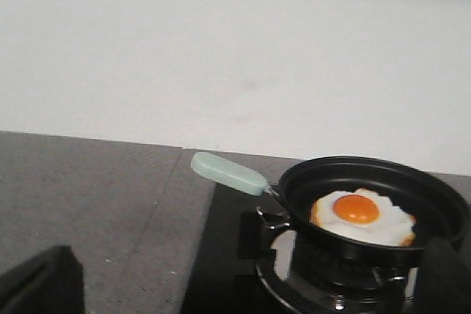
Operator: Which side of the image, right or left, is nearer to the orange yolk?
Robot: right
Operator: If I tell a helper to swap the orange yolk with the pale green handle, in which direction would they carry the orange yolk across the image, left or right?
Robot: left
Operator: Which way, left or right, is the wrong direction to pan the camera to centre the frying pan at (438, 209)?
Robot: left
